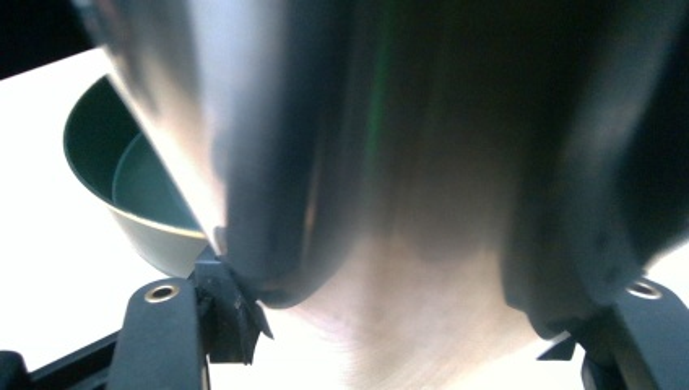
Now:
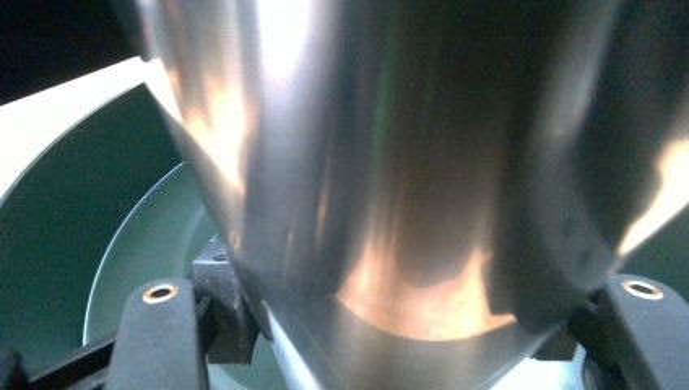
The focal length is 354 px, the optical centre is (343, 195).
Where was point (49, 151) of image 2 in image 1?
[88, 91]
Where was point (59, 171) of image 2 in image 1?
[93, 105]
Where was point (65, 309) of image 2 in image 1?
[102, 187]
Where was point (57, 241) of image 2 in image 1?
[95, 147]
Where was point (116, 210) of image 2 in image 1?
[124, 138]
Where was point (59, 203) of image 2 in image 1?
[94, 125]
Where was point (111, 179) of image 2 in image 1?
[120, 116]
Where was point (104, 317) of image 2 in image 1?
[124, 197]
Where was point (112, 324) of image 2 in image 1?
[130, 201]
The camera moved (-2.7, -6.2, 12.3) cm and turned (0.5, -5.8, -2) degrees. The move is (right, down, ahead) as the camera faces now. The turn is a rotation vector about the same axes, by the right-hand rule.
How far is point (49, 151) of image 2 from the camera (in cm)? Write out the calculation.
Match in image 1: (88, 91)
Lens distortion: small
Without the rotation = (88, 91) rotated by (-0.5, 5.8, 2) degrees = (143, 93)
Shift in x = 143 - 49 = 94 px
Pixels from centre = 143 - 343 = -200 px
Depth = (focal length × move right - pixels from centre × move ahead) / shift = (354 × (-2.7) - (-200) × 12.3) / 94 = (-955.8 - (-2460)) / 94 = 1504.2 / 94 = 16.0 cm
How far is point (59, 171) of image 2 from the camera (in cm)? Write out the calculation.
Match in image 1: (93, 105)
Lens distortion: small
Without the rotation = (93, 105) rotated by (-0.5, 5.8, 2) degrees = (147, 106)
Shift in x = 147 - 59 = 88 px
Pixels from centre = 147 - 343 = -196 px
Depth = (focal length × move right - pixels from centre × move ahead) / shift = (354 × (-2.7) - (-196) × 12.3) / 88 = (-955.8 - (-2410.8)) / 88 = 1455 / 88 = 16.5 cm
